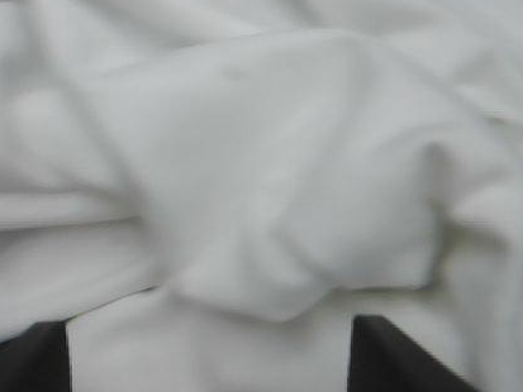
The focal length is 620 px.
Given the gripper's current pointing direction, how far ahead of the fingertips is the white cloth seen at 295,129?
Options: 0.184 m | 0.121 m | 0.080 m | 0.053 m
0.080 m
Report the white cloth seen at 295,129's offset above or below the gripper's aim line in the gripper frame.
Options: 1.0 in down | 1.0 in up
1.0 in up
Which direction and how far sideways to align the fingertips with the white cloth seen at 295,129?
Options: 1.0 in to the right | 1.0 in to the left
1.0 in to the right
